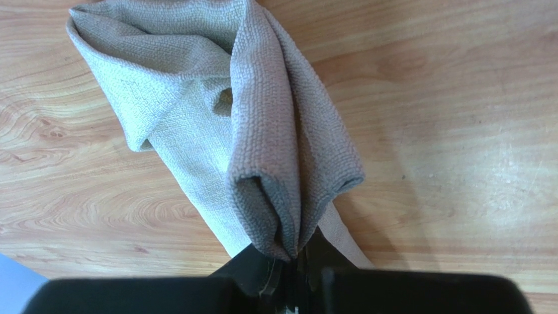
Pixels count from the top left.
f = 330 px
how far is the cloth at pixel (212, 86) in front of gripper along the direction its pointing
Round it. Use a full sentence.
Along the tool axis, the cloth at pixel (212, 86) sits beyond the tool tip by 0.04 m.

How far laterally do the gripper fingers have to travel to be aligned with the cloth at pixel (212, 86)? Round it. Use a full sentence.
The TCP must translate sideways to align with the cloth at pixel (212, 86), by 0.03 m to the left.

